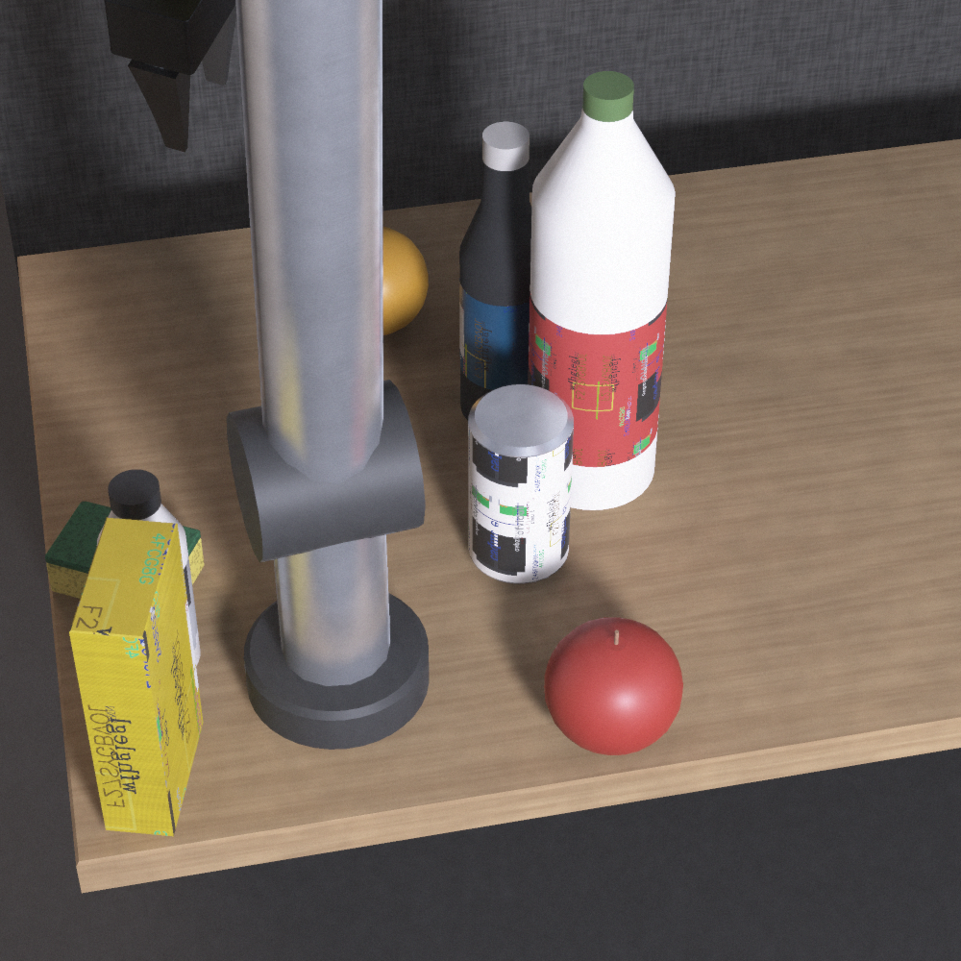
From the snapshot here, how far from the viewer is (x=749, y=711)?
1410 mm

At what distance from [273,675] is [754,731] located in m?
0.296

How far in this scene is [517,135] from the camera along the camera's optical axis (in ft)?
4.763

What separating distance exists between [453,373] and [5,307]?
49.45 inches

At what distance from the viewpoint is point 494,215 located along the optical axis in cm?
147.8

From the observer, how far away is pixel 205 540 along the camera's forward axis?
1516 millimetres

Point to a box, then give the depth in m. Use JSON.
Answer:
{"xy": [138, 675], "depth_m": 1.241}

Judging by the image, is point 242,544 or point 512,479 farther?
point 242,544

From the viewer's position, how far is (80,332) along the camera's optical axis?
1669mm

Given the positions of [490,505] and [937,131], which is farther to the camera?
[937,131]

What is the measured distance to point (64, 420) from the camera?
160.0 centimetres

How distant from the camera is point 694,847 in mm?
2180

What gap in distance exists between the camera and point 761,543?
1.514m

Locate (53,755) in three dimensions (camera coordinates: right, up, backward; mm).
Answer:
(-423, -272, -2259)

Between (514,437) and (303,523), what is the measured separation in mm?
196

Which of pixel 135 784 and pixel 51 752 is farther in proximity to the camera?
pixel 51 752

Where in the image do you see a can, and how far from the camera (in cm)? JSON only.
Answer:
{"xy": [520, 482], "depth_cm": 141.9}

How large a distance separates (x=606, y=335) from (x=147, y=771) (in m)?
0.393

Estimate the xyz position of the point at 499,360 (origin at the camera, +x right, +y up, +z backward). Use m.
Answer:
(0.013, 0.081, -1.544)
